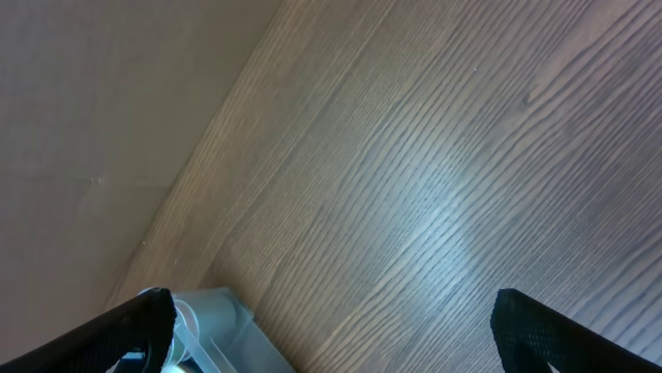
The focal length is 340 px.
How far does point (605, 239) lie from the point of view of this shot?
approx. 32.4cm
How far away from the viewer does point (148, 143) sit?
approx. 50.5cm
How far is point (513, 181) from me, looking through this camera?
approx. 36.2cm
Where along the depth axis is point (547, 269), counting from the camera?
approx. 34.3cm
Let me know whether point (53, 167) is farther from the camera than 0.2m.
yes
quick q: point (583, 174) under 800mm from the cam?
yes
